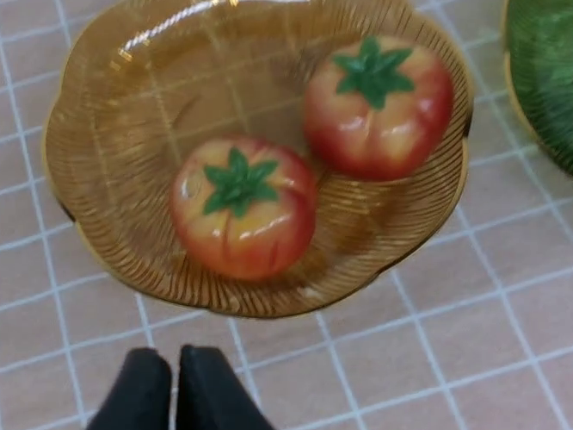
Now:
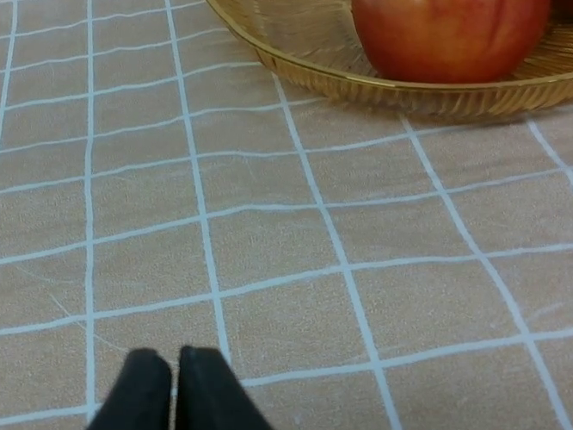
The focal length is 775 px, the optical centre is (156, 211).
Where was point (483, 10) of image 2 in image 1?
[262, 259]
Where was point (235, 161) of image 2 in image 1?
[98, 343]
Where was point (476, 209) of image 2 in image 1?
[269, 387]
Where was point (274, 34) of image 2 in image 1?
[114, 180]
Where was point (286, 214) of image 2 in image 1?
hidden
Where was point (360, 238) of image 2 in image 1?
hidden
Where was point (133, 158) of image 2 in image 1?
[19, 341]
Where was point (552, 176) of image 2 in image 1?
[320, 349]
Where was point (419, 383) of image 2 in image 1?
out of view
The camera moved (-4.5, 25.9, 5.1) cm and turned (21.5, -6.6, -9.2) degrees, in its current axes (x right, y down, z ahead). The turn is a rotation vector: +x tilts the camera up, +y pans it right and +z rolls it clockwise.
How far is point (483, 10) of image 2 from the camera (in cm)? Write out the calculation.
In image 1: (262, 259)
Lens distortion: small
Without the rotation = (262, 259) rotated by (-21.5, 6.6, 9.2) degrees = (336, 605)
Shift in y = 605 - 10 = 595 px
Pixels from centre = 605 - 211 = 394 px
Depth = (focal length * move down - pixels from centre * move ahead) / shift = (775 * 25.9 - 394 * 5.1) / 595 = (20072.5 - 2009.4) / 595 = 18063.1 / 595 = 30.4 cm
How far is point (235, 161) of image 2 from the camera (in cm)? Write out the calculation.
In image 1: (98, 343)
Lens distortion: small
Without the rotation = (98, 343) rotated by (-21.5, 6.6, 9.2) degrees = (137, 672)
Shift in y = 672 - 161 = 511 px
Pixels from centre = 672 - 211 = 461 px
Depth = (focal length * move down - pixels from centre * move ahead) / shift = (775 * 25.9 - 461 * 5.1) / 511 = (20072.5 - 2351.1) / 511 = 17721.4 / 511 = 34.7 cm
